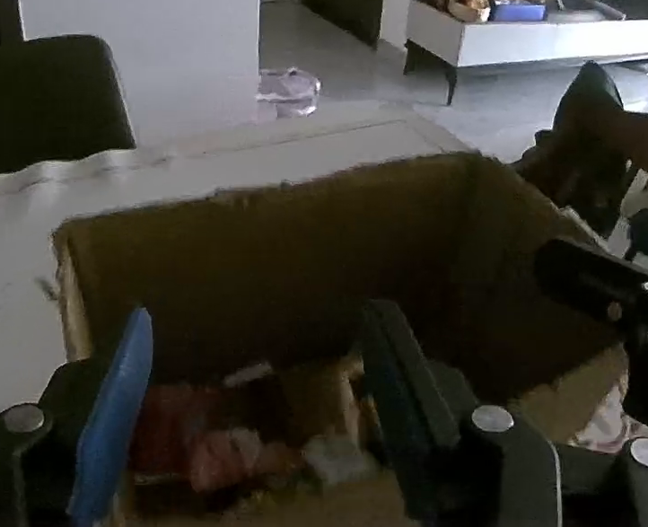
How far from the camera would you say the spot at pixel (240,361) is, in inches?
13.1 inches
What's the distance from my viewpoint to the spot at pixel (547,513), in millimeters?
65 millimeters
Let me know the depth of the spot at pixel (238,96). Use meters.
1.458 meters
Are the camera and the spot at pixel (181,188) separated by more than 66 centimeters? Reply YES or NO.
NO
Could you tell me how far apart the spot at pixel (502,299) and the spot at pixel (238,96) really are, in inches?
50.5 inches
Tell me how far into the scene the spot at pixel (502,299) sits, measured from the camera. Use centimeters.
31.8 centimeters
